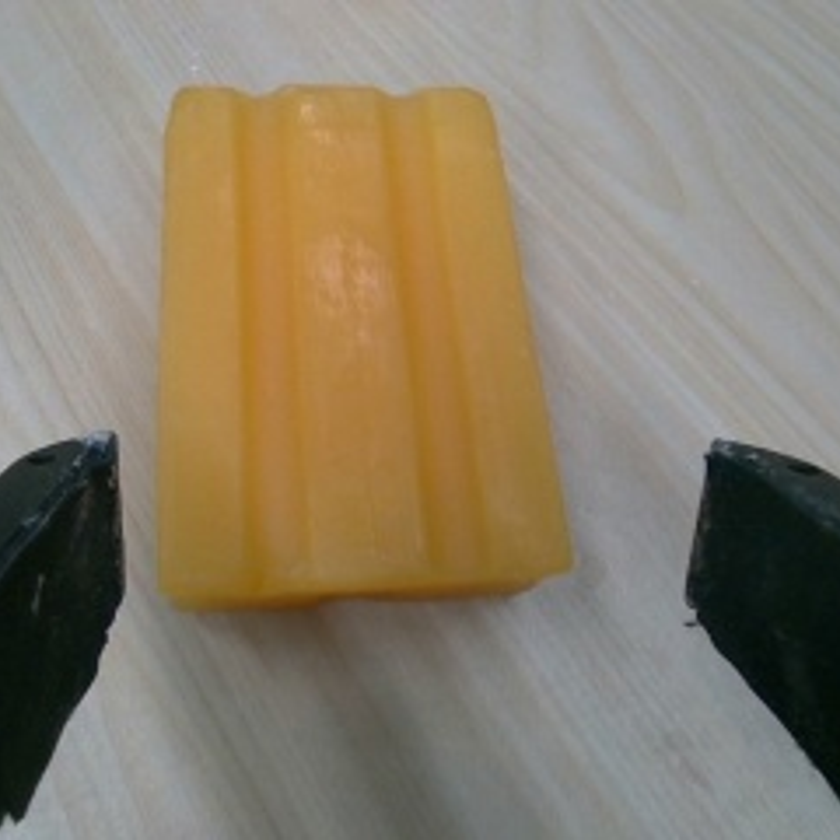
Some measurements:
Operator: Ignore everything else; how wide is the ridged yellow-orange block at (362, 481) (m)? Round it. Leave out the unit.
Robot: 0.07
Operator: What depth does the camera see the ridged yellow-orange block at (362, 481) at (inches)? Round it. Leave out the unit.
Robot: 5
